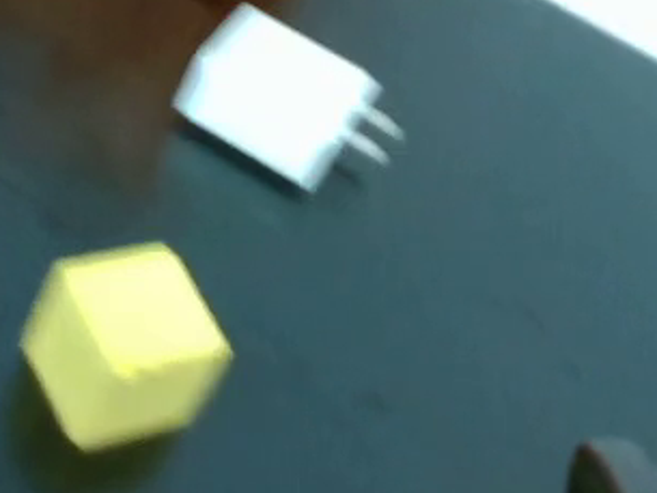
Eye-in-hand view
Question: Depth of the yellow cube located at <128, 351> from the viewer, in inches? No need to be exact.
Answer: 13 in.

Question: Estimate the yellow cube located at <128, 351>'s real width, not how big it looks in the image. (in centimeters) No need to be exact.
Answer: It measures about 5 cm.

